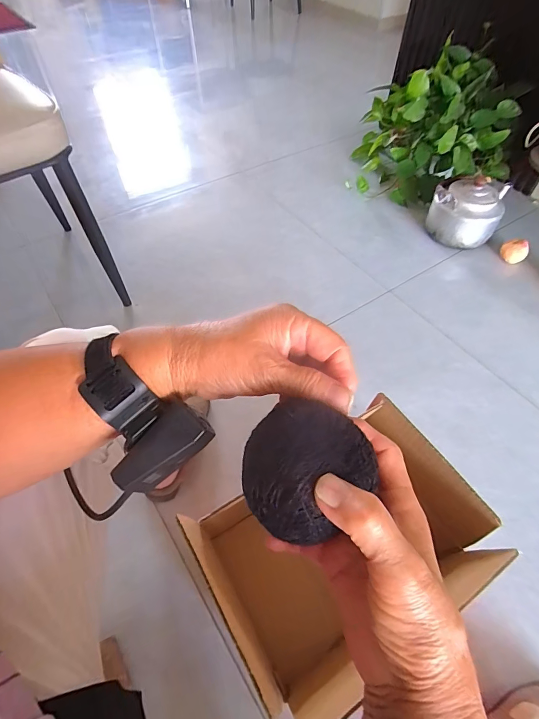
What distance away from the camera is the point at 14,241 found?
117.6 centimetres

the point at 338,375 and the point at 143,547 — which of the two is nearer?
the point at 338,375

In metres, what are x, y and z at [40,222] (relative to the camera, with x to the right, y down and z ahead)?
(-0.705, -0.422, 1.159)

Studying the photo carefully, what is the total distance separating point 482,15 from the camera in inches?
47.02

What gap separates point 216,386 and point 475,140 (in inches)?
54.52

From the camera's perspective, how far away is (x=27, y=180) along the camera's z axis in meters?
1.05

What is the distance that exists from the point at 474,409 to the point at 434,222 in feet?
2.11

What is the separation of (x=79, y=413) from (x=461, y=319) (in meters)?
1.03

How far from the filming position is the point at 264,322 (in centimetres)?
25.3

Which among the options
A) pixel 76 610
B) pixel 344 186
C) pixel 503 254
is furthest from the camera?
pixel 344 186

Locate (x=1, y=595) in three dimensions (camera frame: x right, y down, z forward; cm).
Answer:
(-19.7, 17.4, 27.6)

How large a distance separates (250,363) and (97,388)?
106 millimetres

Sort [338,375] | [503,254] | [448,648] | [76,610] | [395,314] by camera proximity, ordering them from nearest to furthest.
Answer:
[448,648] → [338,375] → [76,610] → [395,314] → [503,254]

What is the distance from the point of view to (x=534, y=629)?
2.029 feet

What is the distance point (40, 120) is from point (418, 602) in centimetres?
87.3

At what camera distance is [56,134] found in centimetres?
69.0

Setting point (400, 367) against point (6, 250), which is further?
point (6, 250)

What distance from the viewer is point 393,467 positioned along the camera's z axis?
9.55 inches

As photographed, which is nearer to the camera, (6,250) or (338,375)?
(338,375)

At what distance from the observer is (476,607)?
674 millimetres

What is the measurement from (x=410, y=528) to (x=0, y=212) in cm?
135.8

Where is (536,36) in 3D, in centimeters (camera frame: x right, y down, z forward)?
(85.4, -103.5, 120.3)

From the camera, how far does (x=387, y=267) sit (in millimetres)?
1116
